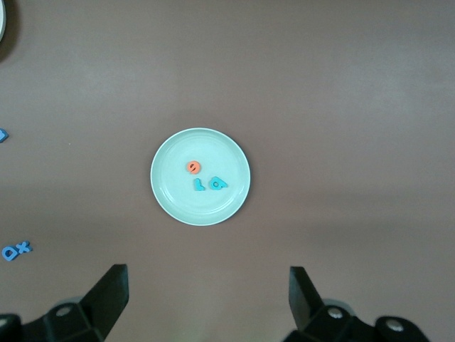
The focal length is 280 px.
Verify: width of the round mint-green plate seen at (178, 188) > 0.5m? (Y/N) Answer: N.
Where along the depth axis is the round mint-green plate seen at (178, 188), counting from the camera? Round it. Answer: 0.57m.
